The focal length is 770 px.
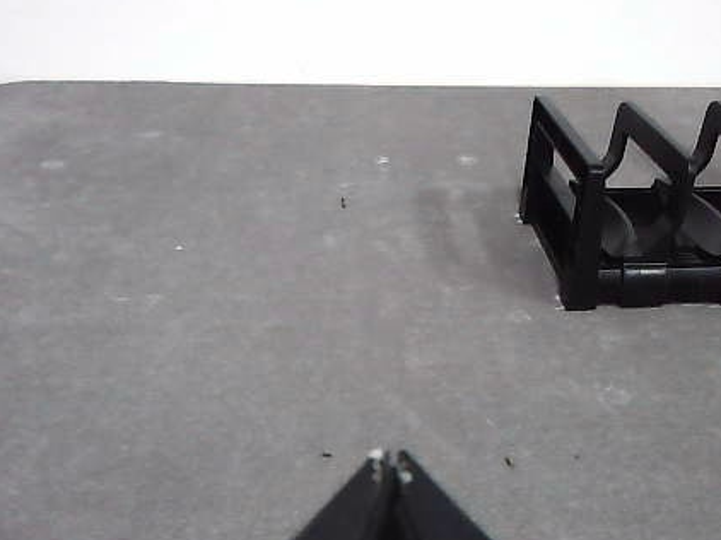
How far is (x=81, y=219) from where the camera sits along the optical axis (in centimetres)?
48.6

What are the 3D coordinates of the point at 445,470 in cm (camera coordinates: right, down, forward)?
(3.3, 7.8, 29.6)

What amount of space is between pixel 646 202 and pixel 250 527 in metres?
0.333

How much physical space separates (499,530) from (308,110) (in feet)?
1.557

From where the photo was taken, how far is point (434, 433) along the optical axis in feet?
1.032

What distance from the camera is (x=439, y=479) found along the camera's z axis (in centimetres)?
29.2

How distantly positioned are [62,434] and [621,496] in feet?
0.722

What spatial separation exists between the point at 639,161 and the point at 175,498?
0.425 meters

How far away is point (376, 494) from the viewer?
4.31 inches

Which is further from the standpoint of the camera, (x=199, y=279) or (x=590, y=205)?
(x=199, y=279)

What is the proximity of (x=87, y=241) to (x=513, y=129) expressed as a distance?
348 mm

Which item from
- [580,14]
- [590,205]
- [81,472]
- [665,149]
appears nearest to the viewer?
[81,472]

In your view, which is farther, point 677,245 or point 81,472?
point 677,245

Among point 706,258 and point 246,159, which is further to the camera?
point 246,159

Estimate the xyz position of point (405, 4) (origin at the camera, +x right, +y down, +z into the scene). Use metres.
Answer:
(0.041, -0.238, 0.716)

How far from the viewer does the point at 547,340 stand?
1.218ft

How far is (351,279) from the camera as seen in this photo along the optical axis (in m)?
0.423

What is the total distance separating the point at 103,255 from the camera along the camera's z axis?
44.6cm

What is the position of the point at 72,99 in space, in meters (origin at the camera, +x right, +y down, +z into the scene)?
(-0.248, -0.146, 0.695)

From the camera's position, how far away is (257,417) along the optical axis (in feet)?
1.058

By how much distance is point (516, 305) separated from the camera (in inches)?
15.73

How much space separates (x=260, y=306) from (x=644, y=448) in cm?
19.7

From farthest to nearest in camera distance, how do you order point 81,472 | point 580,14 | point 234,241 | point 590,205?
1. point 580,14
2. point 234,241
3. point 590,205
4. point 81,472
